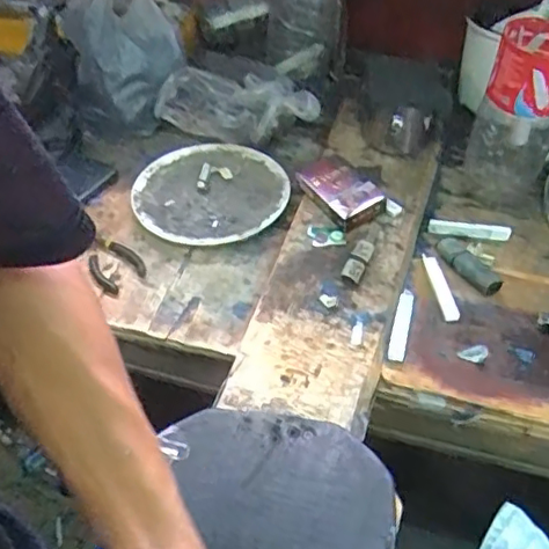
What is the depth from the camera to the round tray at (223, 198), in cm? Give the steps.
Opposite edges: (130, 193), (291, 193)
Real span across the line of sight ≈ 18.5 cm
Span in pixels = 291 - 130 = 161 px
Focal length ≈ 680 px
Distance = focal length × real span / span in pixels = 680 × 18.5 / 161 = 78.1 cm
